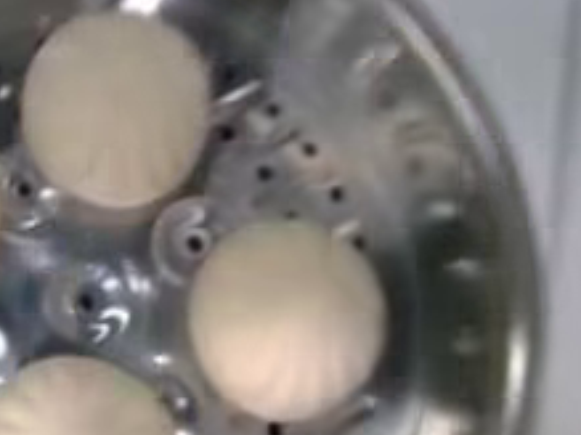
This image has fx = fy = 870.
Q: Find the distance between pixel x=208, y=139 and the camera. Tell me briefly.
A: I'd estimate 36.3 cm.
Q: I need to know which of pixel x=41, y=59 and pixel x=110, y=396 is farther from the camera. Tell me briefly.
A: Pixel x=41, y=59 is further.
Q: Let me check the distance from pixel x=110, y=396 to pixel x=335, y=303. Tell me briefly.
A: Close to 8.8 cm.
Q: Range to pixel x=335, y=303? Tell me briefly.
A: About 31.6 cm.
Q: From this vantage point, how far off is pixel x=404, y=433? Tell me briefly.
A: It's roughly 35.0 cm from the lens.
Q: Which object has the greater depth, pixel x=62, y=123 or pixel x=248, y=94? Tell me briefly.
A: Pixel x=248, y=94.
